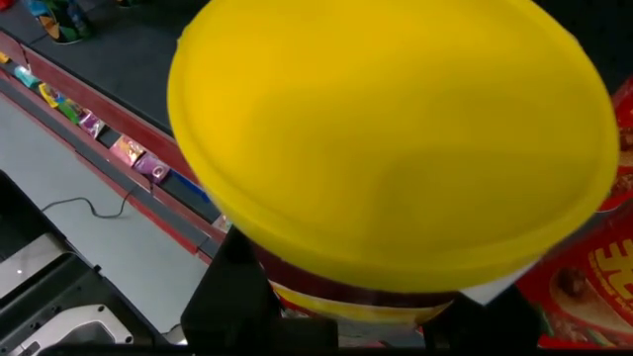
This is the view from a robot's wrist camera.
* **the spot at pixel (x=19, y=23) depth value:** 58.3 cm
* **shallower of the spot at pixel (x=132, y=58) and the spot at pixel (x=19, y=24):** The spot at pixel (x=132, y=58)
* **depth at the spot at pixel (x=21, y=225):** 45.3 cm
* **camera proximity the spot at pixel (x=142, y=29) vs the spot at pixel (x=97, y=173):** The spot at pixel (x=142, y=29)
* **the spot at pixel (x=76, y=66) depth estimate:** 49.0 cm
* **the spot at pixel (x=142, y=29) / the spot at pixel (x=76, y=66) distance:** 11.8 cm
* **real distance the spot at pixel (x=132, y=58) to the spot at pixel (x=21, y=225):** 28.2 cm
